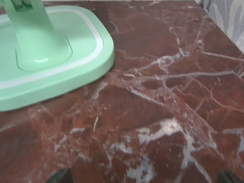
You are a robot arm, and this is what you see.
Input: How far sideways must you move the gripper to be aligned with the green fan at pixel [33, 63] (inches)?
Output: left: 5.4 in
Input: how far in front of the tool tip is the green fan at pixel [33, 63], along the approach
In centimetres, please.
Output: approximately 11.8 cm
